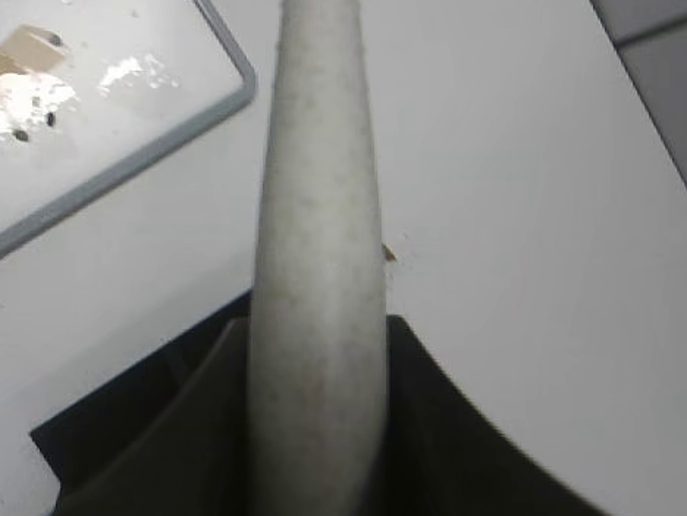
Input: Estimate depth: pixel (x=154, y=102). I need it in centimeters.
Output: around 37.2 cm
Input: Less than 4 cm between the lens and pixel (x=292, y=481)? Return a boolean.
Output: false
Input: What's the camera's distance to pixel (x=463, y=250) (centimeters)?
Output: around 42.9 cm
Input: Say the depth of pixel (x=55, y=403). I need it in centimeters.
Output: around 37.3 cm
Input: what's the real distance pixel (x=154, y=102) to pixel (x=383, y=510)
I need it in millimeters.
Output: around 321 mm
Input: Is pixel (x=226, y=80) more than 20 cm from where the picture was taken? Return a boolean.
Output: true
